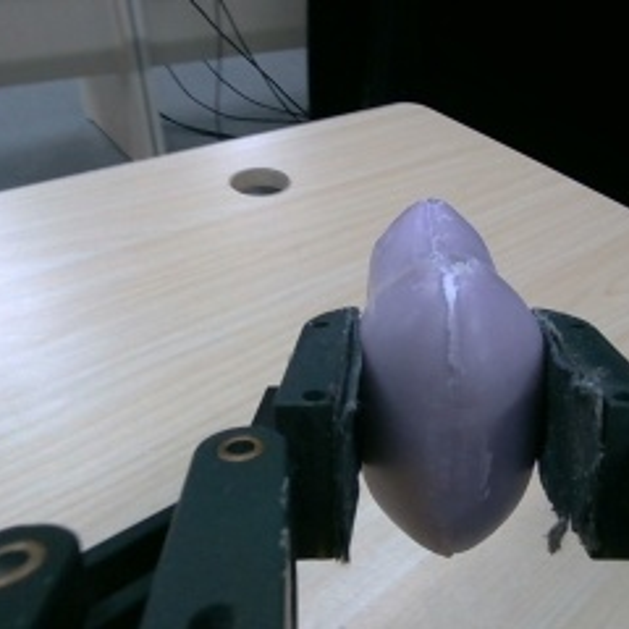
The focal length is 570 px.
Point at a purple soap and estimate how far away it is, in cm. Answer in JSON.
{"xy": [449, 334], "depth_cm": 8.1}
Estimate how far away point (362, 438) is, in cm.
9.1
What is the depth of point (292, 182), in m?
0.493
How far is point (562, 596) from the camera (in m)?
0.241
